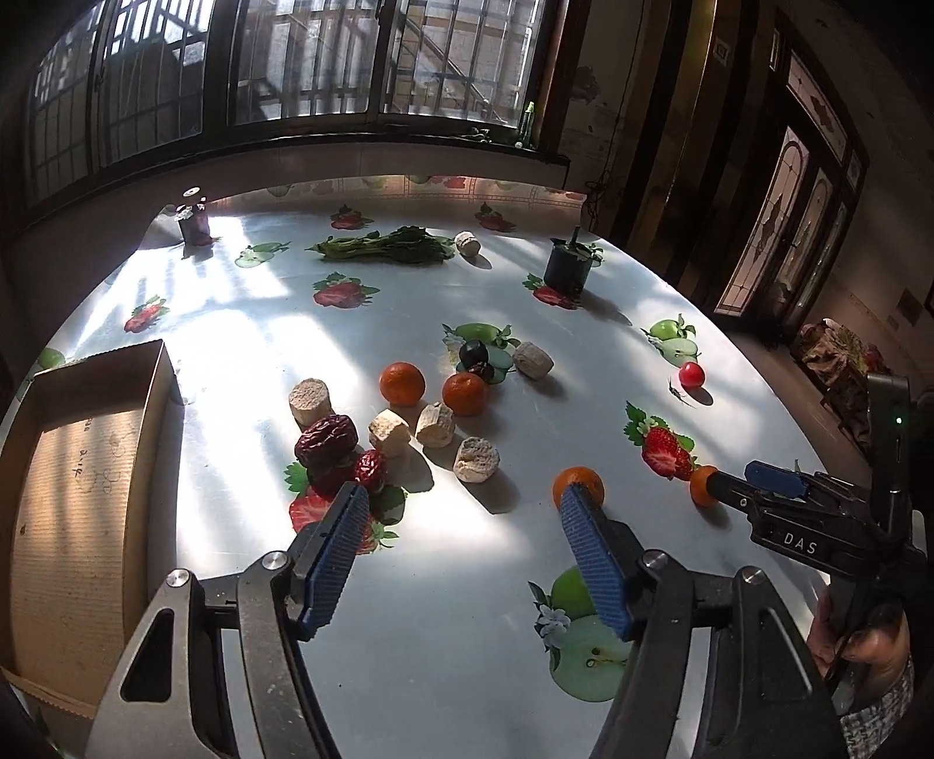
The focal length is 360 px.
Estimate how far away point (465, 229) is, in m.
0.579
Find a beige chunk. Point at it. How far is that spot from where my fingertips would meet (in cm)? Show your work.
Where the fingertips would meet: at (464, 486), depth ~ 13.1 cm
Beige chunk: at (478, 459), depth ~ 22.2 cm
Ahead = object depth - fingertip depth = 22.2 - 13.1 = 9.1 cm
Right of the fingertips ~ 0.8 cm
Down from the fingertips ~ 0.7 cm
Total distance = sqrt(ahead**2 + right**2 + down**2) = sqrt(9.1**2 + 0.8**2 + 0.7**2) = 9.2 cm
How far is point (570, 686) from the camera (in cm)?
14.0
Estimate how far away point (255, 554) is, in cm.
16.7
